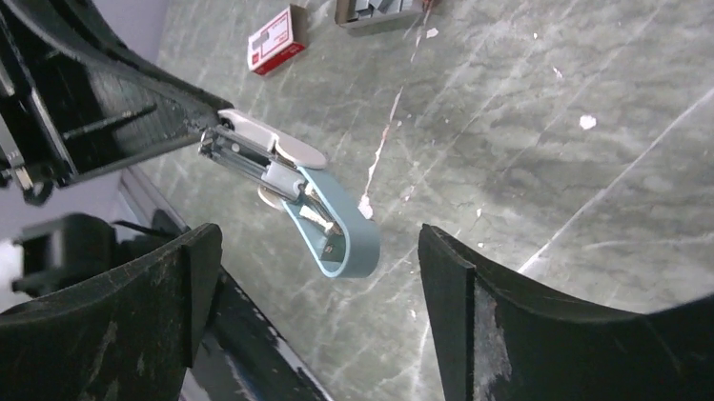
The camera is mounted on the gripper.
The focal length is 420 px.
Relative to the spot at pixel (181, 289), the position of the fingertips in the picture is higher.
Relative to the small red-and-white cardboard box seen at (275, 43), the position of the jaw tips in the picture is lower.
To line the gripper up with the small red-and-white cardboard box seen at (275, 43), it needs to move 0.05 m left.
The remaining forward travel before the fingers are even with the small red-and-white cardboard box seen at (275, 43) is 0.25 m.
